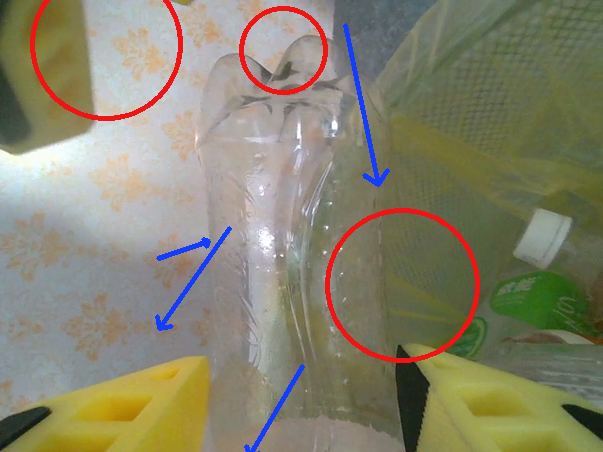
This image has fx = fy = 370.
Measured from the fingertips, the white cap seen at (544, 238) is 16.7 centimetres away.
